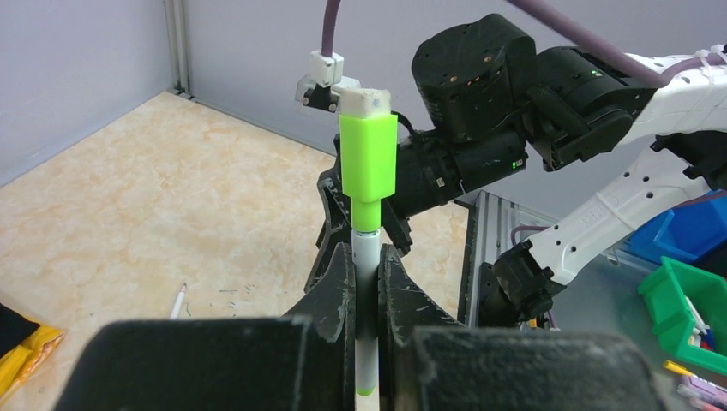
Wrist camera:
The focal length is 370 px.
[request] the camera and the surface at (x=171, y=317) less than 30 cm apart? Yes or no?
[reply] No.
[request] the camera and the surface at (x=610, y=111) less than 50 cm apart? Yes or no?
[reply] Yes.
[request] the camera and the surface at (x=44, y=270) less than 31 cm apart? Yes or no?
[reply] No.
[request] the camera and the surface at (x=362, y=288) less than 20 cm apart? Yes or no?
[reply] Yes.
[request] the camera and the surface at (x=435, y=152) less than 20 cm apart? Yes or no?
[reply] No.
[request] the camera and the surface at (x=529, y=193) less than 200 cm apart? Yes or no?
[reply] Yes.
